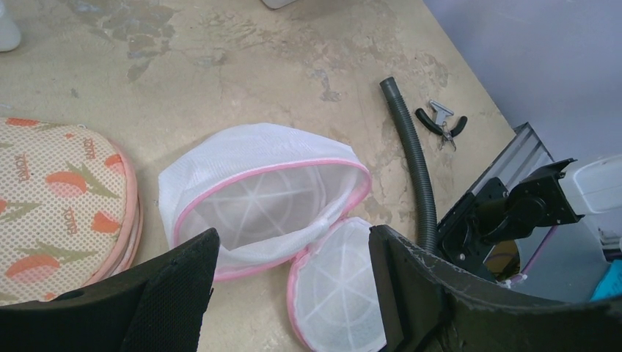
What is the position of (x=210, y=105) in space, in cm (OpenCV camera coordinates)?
(-12.5, -8.7, 37.3)

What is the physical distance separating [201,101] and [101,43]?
11.8cm

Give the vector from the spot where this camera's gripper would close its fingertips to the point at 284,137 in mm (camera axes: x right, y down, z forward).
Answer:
(-22, -64, 149)

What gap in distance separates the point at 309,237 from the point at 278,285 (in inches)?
3.76

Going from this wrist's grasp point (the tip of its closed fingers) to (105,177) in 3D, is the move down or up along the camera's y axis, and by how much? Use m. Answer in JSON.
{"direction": "up", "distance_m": 0.026}

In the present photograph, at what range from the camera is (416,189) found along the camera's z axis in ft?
1.495

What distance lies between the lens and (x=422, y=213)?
438 millimetres

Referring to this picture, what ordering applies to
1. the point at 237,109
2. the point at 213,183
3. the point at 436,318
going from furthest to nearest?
the point at 237,109 → the point at 213,183 → the point at 436,318

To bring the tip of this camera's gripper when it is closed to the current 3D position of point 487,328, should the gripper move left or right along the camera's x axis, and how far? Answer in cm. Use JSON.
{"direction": "right", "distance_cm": 3.9}

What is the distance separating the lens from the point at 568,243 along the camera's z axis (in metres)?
0.575

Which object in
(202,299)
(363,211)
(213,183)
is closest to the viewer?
(202,299)

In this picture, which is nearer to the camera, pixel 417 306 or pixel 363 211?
pixel 417 306

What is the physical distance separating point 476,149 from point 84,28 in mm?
598

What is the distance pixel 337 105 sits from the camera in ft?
1.501

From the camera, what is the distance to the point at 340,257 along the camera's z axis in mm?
379

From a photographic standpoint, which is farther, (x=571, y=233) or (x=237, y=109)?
(x=571, y=233)

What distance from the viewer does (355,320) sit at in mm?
363

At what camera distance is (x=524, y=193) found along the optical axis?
40.1 cm

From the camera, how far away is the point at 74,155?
0.269 meters

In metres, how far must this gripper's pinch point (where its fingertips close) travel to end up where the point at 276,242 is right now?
0.128

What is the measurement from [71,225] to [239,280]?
157mm

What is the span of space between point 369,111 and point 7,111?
41.5 cm

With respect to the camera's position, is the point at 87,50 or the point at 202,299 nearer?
the point at 202,299

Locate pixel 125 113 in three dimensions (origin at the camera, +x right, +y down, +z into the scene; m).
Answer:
(-0.200, -0.069, 0.329)

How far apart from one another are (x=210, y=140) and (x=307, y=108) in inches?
6.64

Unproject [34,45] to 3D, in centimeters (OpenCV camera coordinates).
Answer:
(-28.1, -13.3, 31.1)

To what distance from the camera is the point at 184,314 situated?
10.6 centimetres
